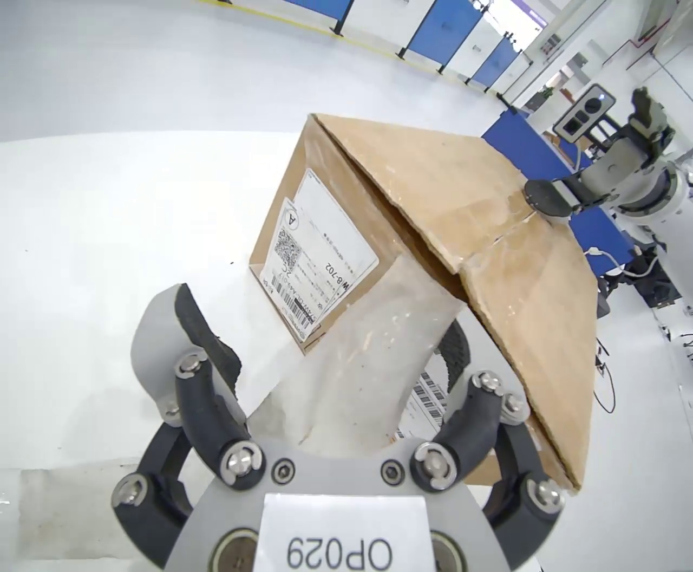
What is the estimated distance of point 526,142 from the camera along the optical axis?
81.0cm

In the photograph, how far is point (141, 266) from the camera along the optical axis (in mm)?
216

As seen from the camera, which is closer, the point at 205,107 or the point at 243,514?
the point at 243,514

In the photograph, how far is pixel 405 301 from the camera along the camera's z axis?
120 mm

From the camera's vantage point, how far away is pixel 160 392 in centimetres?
8.1

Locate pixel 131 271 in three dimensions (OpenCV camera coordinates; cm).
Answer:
(-17.2, -1.7, 21.1)

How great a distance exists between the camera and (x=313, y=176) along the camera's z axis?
0.523ft

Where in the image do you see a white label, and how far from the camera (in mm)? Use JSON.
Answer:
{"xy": [319, 261], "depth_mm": 182}

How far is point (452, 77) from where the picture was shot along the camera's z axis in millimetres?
4502

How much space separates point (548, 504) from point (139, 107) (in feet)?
5.37

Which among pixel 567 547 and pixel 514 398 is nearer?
pixel 514 398

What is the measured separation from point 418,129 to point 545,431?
0.760ft

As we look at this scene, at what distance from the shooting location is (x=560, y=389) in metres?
0.13

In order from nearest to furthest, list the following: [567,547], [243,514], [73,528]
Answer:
[243,514]
[73,528]
[567,547]

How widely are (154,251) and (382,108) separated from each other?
9.203 feet

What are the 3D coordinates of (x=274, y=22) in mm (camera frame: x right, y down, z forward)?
(-568, -2499, 2245)

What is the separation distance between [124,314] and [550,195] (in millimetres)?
430

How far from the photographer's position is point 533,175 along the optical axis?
82.2cm

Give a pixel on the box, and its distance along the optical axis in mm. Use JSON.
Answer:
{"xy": [433, 179], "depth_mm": 176}
